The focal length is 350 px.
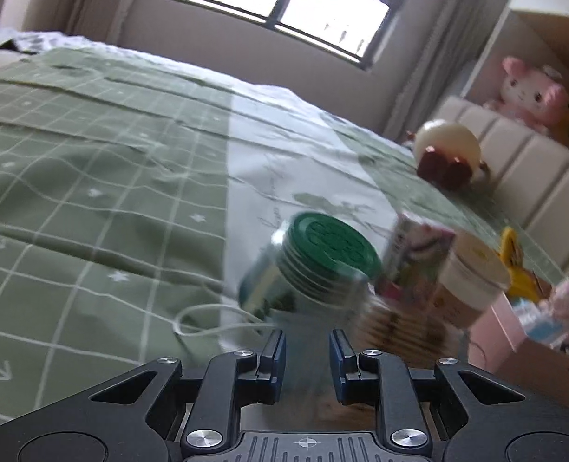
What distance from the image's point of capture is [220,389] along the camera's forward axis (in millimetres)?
77

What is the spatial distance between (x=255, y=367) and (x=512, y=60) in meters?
1.62

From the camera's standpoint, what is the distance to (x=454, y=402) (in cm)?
7.0

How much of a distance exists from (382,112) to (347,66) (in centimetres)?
38.6

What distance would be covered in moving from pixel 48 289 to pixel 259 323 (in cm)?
13.6

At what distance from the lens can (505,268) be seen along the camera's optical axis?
0.25m

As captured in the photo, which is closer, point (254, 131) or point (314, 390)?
point (314, 390)

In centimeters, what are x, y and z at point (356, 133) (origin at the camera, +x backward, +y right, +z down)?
(-110.0, 23.5, -32.4)

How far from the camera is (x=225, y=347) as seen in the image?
0.20 m

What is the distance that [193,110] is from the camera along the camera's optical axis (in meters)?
0.60

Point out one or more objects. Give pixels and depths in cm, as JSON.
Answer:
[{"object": "wide bed", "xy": [73, 142], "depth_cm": 31.9}]

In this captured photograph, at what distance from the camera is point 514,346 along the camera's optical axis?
0.762 feet

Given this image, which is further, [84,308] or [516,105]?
[516,105]

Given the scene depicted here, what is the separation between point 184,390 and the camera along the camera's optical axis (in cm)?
8.3

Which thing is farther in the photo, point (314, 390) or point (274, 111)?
point (274, 111)

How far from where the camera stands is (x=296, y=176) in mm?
501

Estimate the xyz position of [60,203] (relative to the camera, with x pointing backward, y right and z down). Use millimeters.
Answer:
(-242, -184, -25)

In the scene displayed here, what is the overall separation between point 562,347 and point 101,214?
0.44 m
